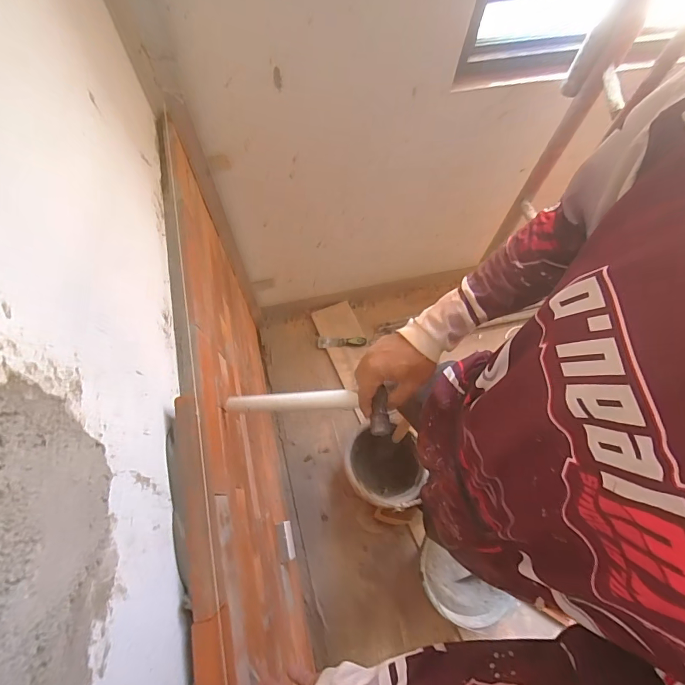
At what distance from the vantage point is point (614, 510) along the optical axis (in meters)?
0.226

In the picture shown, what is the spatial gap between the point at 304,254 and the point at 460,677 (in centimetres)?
108.1

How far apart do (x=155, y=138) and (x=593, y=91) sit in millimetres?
866

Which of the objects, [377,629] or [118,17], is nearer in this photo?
[118,17]

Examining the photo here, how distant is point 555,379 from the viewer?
0.270m

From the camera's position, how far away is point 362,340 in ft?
4.905

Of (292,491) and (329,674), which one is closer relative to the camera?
(329,674)

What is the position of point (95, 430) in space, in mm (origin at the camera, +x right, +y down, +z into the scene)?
(-194, 69, 306)

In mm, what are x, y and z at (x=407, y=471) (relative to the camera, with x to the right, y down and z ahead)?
(213, 421, 1270)

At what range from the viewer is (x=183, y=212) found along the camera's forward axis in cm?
65.8

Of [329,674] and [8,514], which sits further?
[329,674]

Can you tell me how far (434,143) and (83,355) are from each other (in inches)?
36.64

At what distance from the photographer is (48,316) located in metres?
0.280

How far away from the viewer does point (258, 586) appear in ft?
2.082

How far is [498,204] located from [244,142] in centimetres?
84.0

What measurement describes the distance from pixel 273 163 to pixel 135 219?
461 millimetres

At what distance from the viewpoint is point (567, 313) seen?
268 mm

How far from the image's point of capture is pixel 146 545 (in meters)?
0.352

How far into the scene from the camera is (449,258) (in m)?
1.490

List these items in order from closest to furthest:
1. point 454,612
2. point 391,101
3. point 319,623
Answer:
point 391,101 < point 454,612 < point 319,623

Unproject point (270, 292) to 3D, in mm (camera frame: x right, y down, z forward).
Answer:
(-249, -172, 1351)

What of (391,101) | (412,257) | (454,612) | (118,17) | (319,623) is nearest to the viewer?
(118,17)

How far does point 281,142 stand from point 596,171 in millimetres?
690
